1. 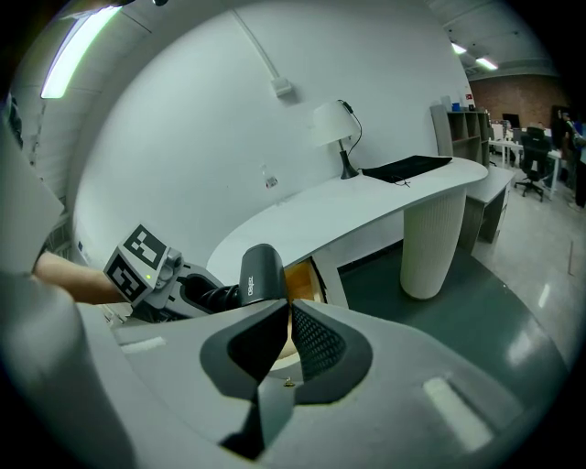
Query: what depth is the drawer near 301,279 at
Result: around 0.504 metres
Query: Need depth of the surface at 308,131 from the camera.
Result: around 0.638 metres
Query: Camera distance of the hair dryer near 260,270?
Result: around 0.179 metres
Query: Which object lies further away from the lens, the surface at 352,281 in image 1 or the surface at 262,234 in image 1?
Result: the surface at 352,281 in image 1
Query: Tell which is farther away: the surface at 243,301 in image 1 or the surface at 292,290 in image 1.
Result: the surface at 292,290 in image 1
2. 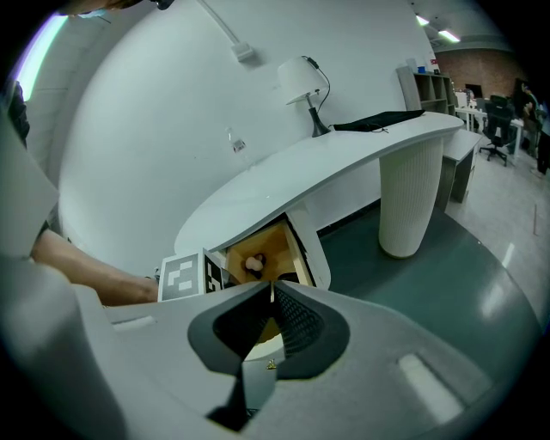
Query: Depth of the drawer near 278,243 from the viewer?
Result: around 0.442 metres
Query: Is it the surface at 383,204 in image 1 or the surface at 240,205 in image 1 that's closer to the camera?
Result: the surface at 383,204 in image 1
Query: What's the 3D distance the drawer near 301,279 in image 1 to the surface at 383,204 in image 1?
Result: around 0.367 metres
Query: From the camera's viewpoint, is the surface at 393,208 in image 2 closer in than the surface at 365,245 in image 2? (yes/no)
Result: yes
